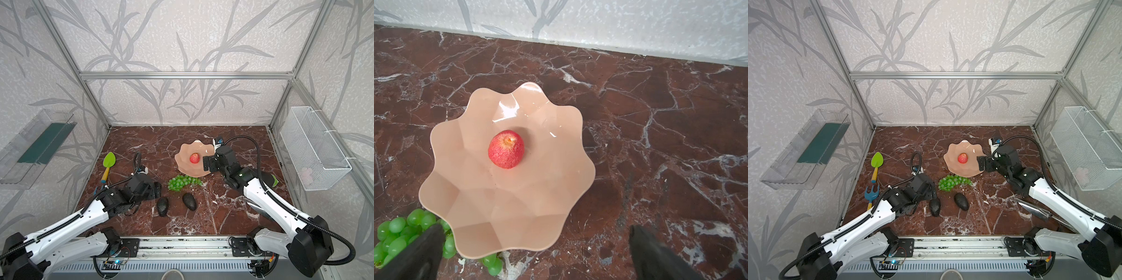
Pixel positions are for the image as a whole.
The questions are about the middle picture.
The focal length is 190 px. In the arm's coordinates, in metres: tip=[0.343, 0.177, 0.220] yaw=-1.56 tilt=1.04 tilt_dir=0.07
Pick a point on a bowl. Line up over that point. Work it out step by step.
Bowl: at (476, 218)
Going straight down, the gripper lands at: (544, 245)
Offset right in the picture ≈ -0.097 m
Offset up in the picture ≈ 0.034 m
Picture right, in the arm's axes = (cos(yaw), sin(yaw)) = (cos(-1.56), sin(-1.56)) = (0.011, -1.000)
Picture up, in the arm's axes = (-sin(yaw), cos(yaw)) = (1.000, 0.011)
Move = offset right × picture right + offset up × picture up = -0.097 × (0.011, -1.000) + 0.034 × (1.000, 0.011) = (0.033, 0.097) m
Goal = tip + move = (0.343, 0.177) + (0.033, 0.097) = (0.376, 0.274) m
Distance to move = √(0.033² + 0.097²) = 0.102 m
Lined up already (within 0.02 m)? 0.102 ≥ 0.02, so no
